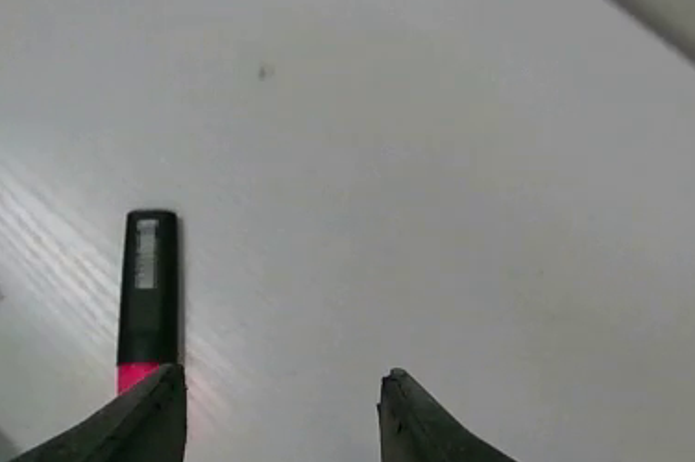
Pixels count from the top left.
distance from fingertips to the black-and-pink marker - 7.6 in
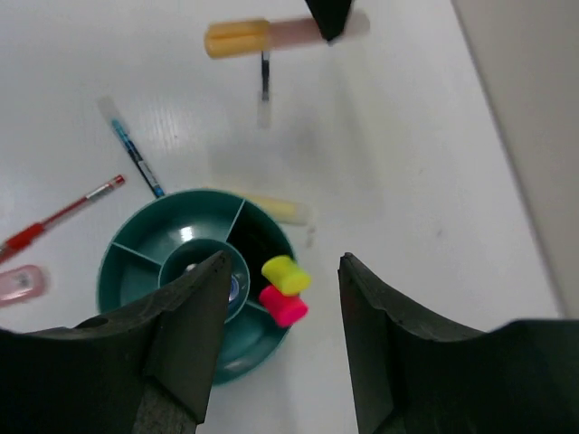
distance from fingertips to the orange marker at (263, 37) - 6.6 in
